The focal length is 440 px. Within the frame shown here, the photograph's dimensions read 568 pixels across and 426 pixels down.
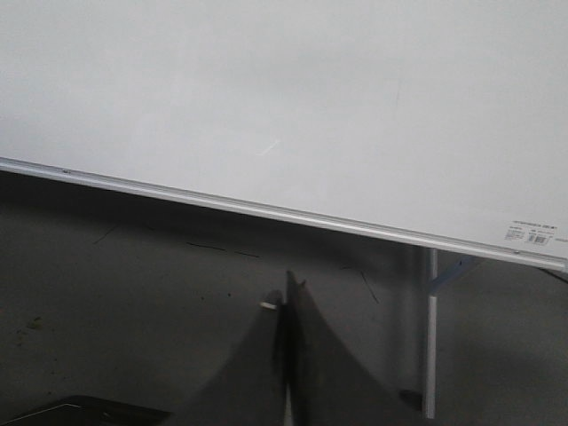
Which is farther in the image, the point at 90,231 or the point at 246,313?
the point at 90,231

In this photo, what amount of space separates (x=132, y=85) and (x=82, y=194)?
2.921 ft

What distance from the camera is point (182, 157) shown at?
0.48 metres

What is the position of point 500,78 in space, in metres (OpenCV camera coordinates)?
(0.193, -0.110, 0.389)

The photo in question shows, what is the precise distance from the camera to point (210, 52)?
0.41 meters

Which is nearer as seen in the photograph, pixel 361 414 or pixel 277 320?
pixel 361 414

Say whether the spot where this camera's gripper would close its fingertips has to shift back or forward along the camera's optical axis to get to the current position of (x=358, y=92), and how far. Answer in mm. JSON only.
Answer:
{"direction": "forward", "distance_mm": 296}

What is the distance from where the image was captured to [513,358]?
3.497ft

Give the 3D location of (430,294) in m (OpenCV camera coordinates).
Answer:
(0.349, 0.213, 1.025)

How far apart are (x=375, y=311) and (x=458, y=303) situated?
0.688 feet

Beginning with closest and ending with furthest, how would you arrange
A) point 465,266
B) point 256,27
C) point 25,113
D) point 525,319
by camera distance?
point 256,27, point 25,113, point 465,266, point 525,319

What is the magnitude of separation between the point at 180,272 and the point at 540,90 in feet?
3.08

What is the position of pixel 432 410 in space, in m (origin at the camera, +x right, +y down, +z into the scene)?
(0.321, 0.441, 0.937)

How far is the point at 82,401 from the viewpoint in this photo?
37.06 inches

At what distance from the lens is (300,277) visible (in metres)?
1.15

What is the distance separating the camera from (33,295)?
1.10 m

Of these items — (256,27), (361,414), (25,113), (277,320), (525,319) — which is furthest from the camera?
(525,319)

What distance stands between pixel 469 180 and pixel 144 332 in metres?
0.88

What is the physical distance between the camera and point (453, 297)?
112.1 centimetres

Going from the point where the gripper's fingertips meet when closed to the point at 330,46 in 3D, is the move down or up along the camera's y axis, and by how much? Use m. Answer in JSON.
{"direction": "up", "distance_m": 0.172}

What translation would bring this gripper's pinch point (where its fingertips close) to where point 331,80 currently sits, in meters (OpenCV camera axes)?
(0.044, -0.147, 0.294)

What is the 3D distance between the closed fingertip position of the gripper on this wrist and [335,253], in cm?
108.0

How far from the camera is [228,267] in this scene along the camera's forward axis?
3.773 ft

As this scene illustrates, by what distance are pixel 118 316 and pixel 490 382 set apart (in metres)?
0.90

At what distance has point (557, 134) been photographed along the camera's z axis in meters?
0.41

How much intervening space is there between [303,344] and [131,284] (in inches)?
44.08
